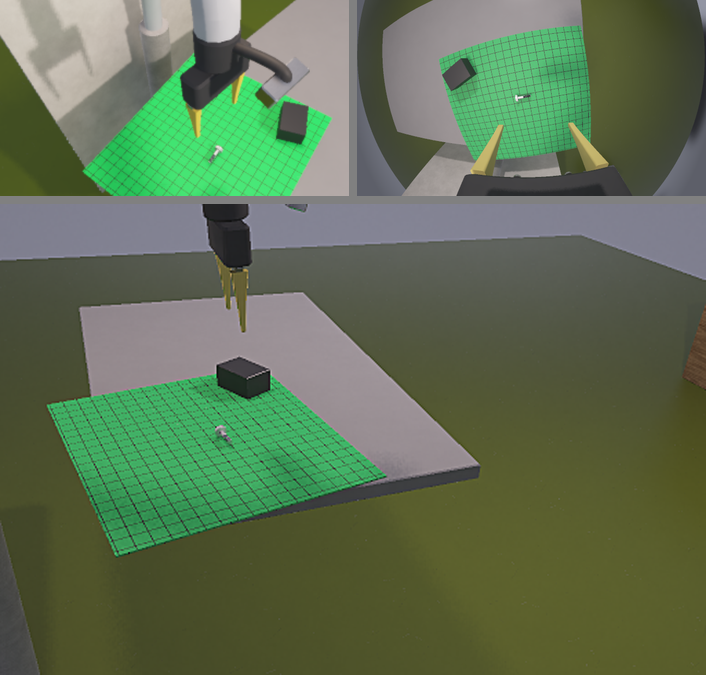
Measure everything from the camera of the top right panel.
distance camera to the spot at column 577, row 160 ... 1.504 meters
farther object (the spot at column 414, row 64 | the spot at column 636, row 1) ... the spot at column 636, row 1
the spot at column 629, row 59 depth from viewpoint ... 1.144 meters
